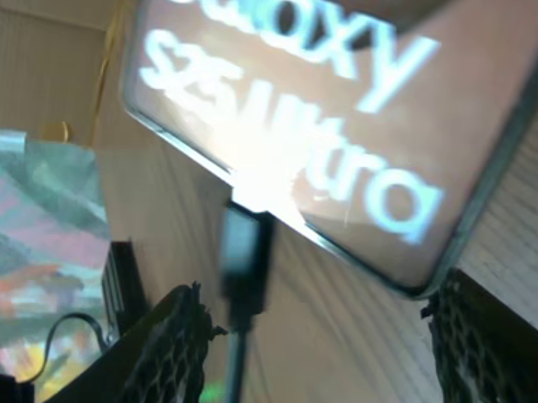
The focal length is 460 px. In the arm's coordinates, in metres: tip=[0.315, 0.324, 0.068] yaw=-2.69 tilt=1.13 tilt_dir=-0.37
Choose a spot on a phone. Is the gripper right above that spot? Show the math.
Phone: at (354, 17)
Spot straight below the gripper: (515, 308)
Offset right in the picture ≈ 0.040 m, ignoring height (the point only appears left of the landing spot because of the viewpoint)
Offset up in the picture ≈ 0.043 m
Picture right, in the arm's axes = (cos(yaw), sin(yaw)) = (cos(-2.69), sin(-2.69)) = (-0.900, -0.436)
Picture up, in the arm's axes = (-sin(yaw), cos(yaw)) = (0.436, -0.900)
Move = offset right * picture right + offset up * picture up = 0.040 * (-0.900, -0.436) + 0.043 * (0.436, -0.900) = (-0.017, -0.056) m
Goal = tip + move = (0.315, 0.324) + (-0.017, -0.056) = (0.298, 0.268) m
Distance to move = sqrt((-0.017)^2 + (-0.056)^2) = 0.059 m
Lined up (within 0.02 m)? 0.059 >= 0.02, so no
